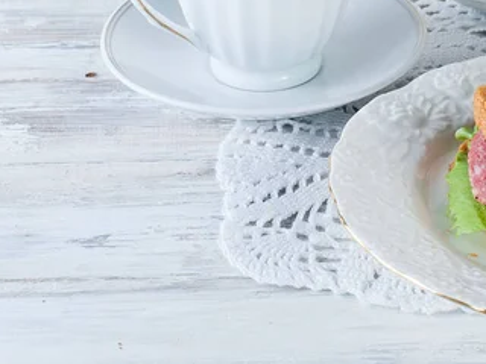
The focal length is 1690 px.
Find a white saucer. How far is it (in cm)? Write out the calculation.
Position in the image: (337, 82)
Opposite edges: (107, 64), (422, 46)
Apparent size = sqrt((422 - 107)^2 + (64 - 46)^2) = 316 px
True size ≈ 14.3 cm
Depth = focal length * true size / apparent size = 1690 * 14.3 / 316 = 76.5 cm
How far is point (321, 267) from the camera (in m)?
0.655
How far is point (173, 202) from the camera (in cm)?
69.4
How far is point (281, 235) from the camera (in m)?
0.669
